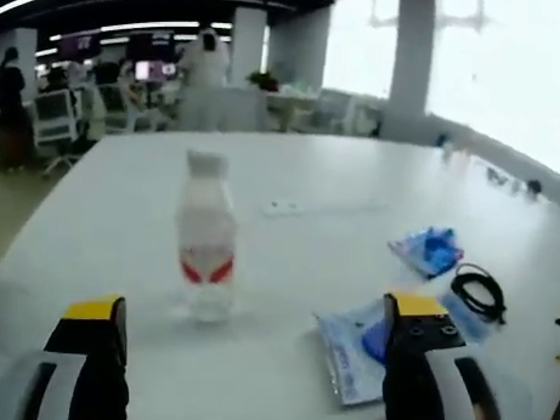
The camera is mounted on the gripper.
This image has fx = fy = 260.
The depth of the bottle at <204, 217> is 19.3cm.
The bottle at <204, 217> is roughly 4.5cm across.
